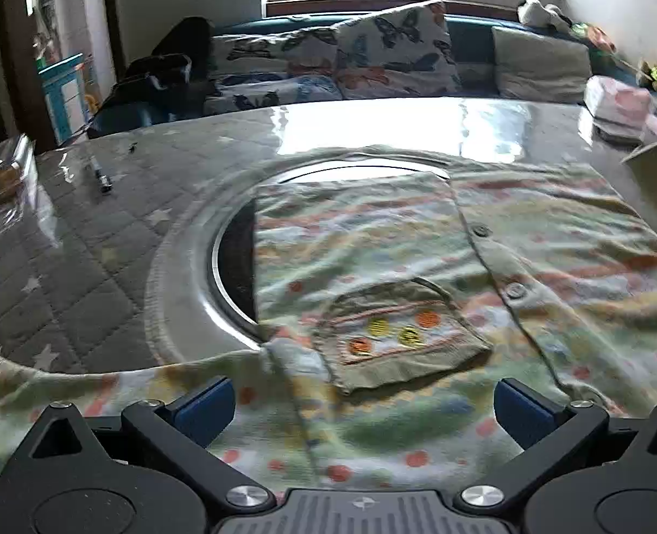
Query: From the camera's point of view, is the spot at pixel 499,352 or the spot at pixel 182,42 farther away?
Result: The spot at pixel 182,42.
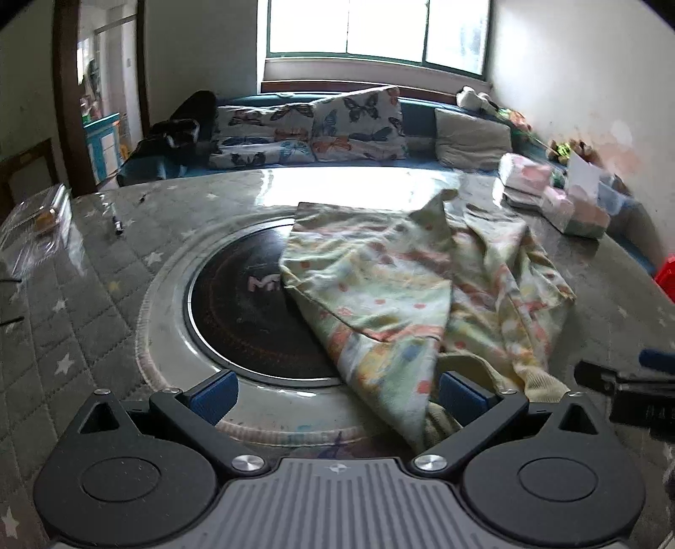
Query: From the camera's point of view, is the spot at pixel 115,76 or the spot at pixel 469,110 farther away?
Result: The spot at pixel 115,76.
